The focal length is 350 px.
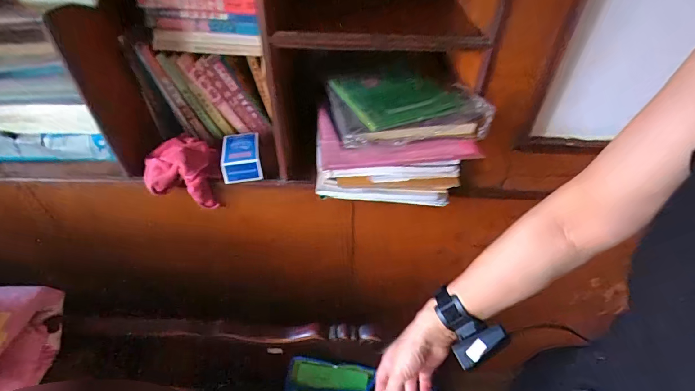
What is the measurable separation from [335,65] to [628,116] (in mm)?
487

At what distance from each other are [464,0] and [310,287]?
620 mm

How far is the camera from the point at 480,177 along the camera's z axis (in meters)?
0.597

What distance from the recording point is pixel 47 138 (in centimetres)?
61.2

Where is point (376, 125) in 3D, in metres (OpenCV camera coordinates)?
(0.038, -0.094, 0.468)

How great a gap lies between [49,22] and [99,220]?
12.91 inches

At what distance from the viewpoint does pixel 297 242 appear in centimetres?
73.1

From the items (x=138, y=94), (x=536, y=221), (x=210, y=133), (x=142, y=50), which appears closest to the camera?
(x=536, y=221)

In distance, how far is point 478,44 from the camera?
0.459m

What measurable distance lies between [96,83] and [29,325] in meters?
0.407

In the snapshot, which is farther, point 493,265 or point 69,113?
point 69,113

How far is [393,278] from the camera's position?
785 mm

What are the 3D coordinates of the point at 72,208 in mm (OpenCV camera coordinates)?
(-499, 24, 635)

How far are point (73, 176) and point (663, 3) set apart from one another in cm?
95.9

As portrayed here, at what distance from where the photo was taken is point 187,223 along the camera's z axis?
669 mm

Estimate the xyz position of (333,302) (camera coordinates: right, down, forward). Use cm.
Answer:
(-3.2, 24.8, 80.6)

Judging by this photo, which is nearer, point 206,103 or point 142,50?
point 142,50

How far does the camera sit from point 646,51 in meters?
0.516

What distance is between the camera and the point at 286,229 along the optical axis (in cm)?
71.0

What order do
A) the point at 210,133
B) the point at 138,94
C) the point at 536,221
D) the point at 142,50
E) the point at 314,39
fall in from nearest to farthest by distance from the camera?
the point at 536,221 → the point at 314,39 → the point at 142,50 → the point at 138,94 → the point at 210,133

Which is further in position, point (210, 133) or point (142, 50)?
point (210, 133)

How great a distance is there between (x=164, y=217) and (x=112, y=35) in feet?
1.017

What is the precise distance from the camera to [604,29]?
19.22 inches
